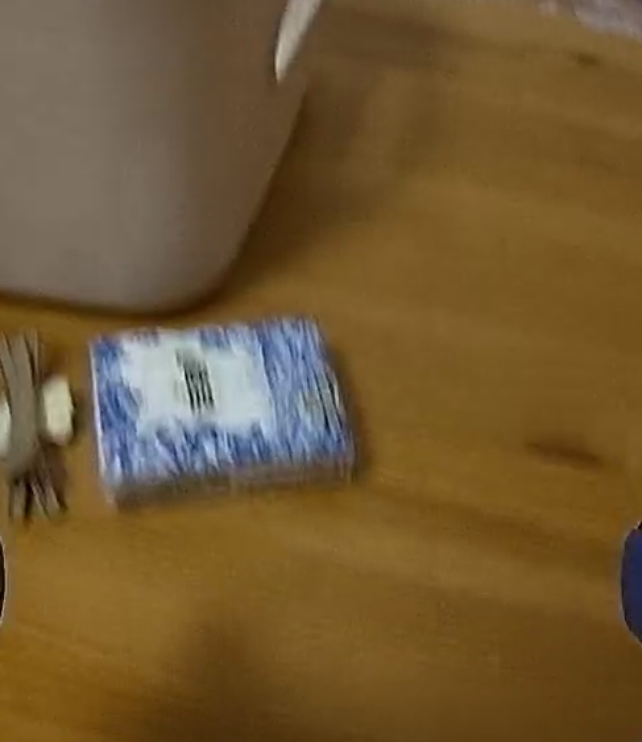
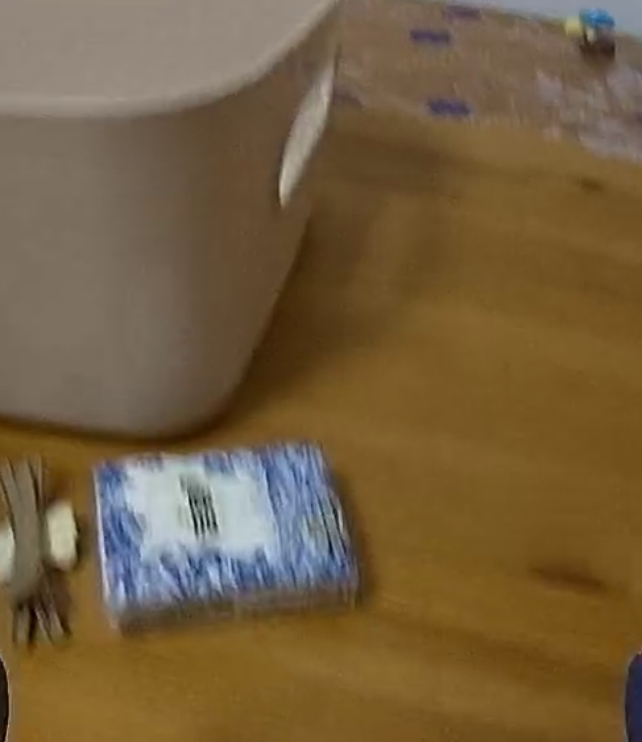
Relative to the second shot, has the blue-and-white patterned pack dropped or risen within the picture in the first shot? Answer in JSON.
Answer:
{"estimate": "risen"}
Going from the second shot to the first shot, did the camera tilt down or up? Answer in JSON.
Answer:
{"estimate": "down"}
